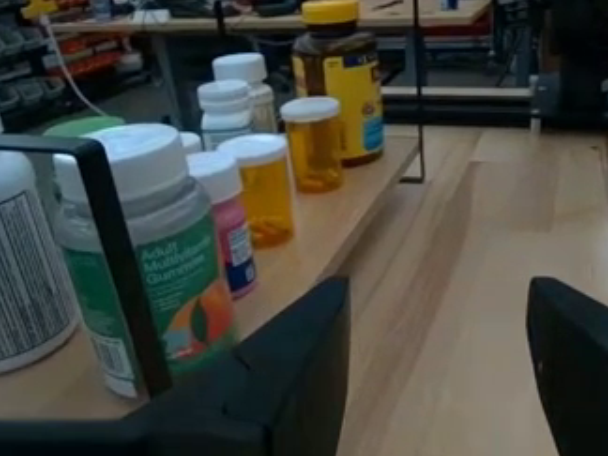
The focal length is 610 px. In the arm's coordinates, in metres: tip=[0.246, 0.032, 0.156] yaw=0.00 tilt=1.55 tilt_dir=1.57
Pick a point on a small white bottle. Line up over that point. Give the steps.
Small white bottle: at (226, 102)
Where the gripper would land: below the picture
Offset right in the picture ≈ -0.141 m
Offset up in the picture ≈ 0.370 m
Picture right, in the arm's axes = (cos(yaw), sin(yaw)) = (cos(0.00), sin(0.00)) = (1.000, 0.000)
Picture up, in the arm's axes = (-sin(yaw), cos(yaw)) = (0.000, 1.000)
Move = offset right × picture right + offset up × picture up = -0.141 × (1.000, 0.000) + 0.370 × (0.000, 1.000) = (-0.141, 0.370) m
New position = tip + move = (0.246, 0.032) + (-0.141, 0.370) = (0.105, 0.402) m
Length of the move = √((-0.141)² + 0.370²) = 0.396 m
Lined up before the move (within 0.02 m)? 0.396 ≥ 0.02, so no
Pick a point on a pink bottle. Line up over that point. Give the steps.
Pink bottle: at (212, 164)
Where the gripper would land: below the picture
Offset right in the picture ≈ -0.109 m
Offset up in the picture ≈ 0.220 m
Picture right, in the arm's axes = (cos(yaw), sin(yaw)) = (cos(0.00), sin(0.00)) = (1.000, 0.000)
Picture up, in the arm's axes = (-sin(yaw), cos(yaw)) = (0.000, 1.000)
Move = offset right × picture right + offset up × picture up = -0.109 × (1.000, 0.000) + 0.220 × (0.000, 1.000) = (-0.109, 0.220) m
New position = tip + move = (0.246, 0.032) + (-0.109, 0.220) = (0.137, 0.252) m
Length of the move = √((-0.109)² + 0.220²) = 0.246 m
Lined up before the move (within 0.02 m)? 0.246 ≥ 0.02, so no
